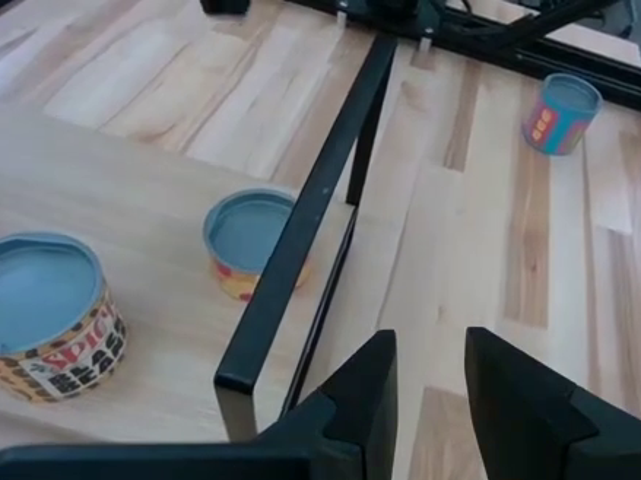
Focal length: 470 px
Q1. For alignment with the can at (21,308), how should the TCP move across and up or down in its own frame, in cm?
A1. 17.4 to the left; 3.3 down

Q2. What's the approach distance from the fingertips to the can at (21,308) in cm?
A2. 9.3

